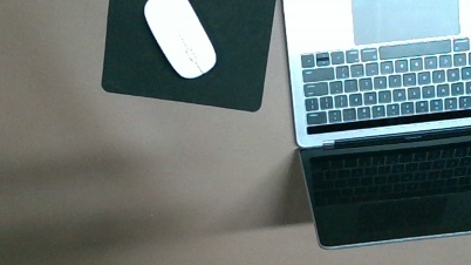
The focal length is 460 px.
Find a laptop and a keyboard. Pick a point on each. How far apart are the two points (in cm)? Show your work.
Laptop: at (408, 56), depth ≈ 57.8 cm
Keyboard: at (449, 77), depth ≈ 58.3 cm
Offset in the image plane ≈ 6.1 cm
Depth offset = 58.3 - 57.8 = 0.5 cm
Distance = √(offset in the image plane² + depth offset²) = √(6.1² + 0.5²) = 6.1 cm
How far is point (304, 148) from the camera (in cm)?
60.0
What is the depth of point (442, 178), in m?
0.50
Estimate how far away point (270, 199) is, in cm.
61.4
